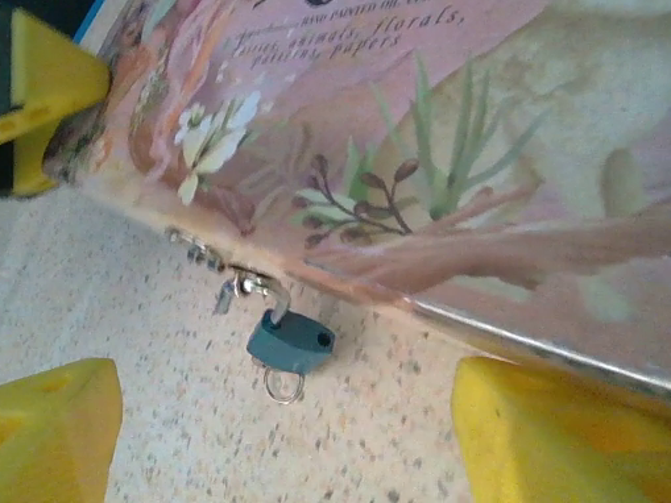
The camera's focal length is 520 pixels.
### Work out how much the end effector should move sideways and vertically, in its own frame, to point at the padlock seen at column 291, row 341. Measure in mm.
Right: 3 millimetres and down: 41 millimetres.

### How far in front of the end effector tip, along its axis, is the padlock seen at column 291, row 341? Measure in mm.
Around 56 millimetres.

